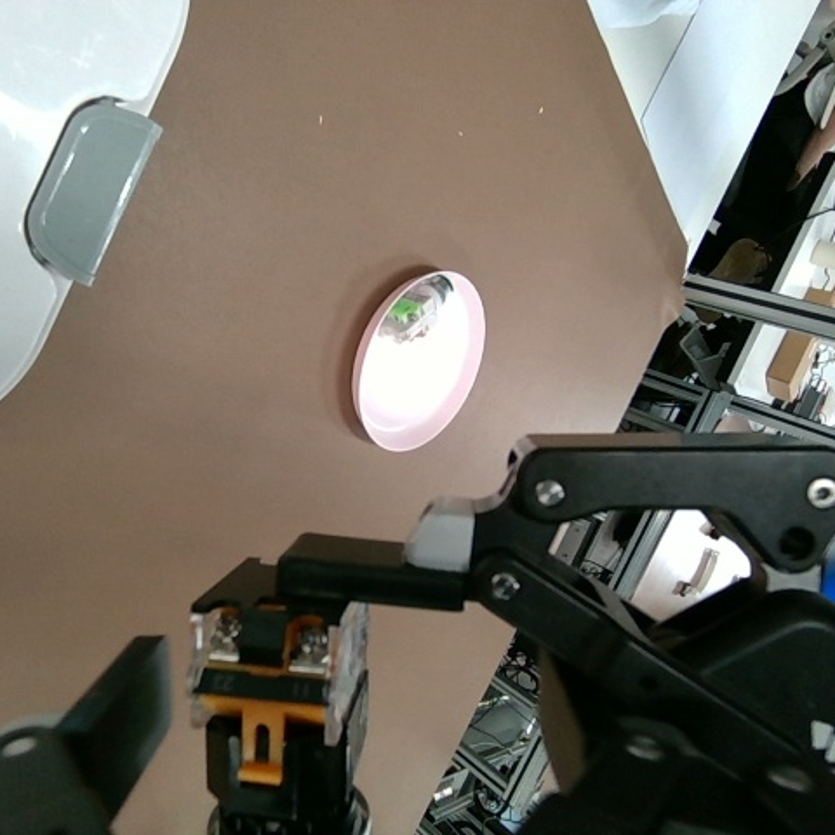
Q: Compared with the jaws, is the switch near (279, 688) on the left or the right?
(a) right (b) left
A: b
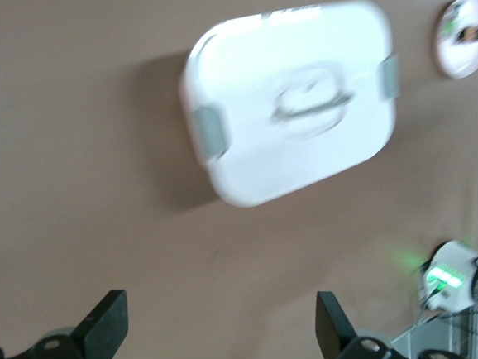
Q: Compared with the jaws, is the box near (293, 98) on the left or the right?
(a) left (b) right
A: b
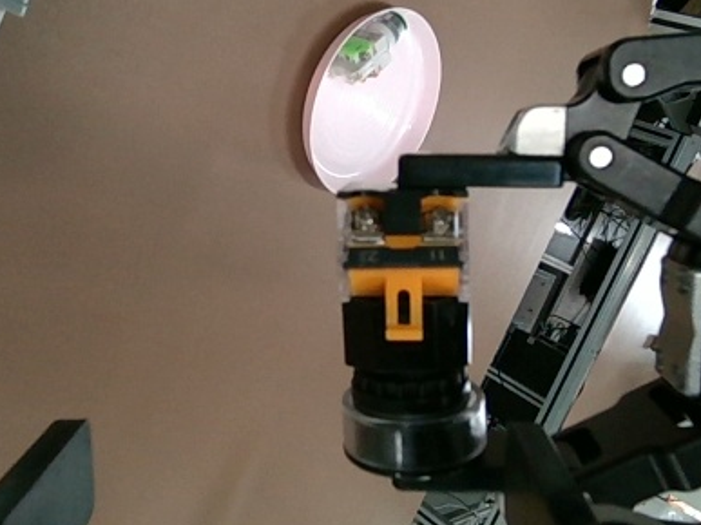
Q: Compared with the jaws, is the switch near (403, 315) on the left or the right?
(a) right (b) left
A: a
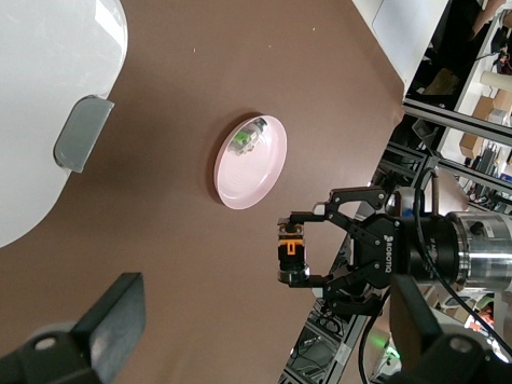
Q: Compared with the jaws, is the box near (11, 91) on the left or the right?
(a) right (b) left
A: b
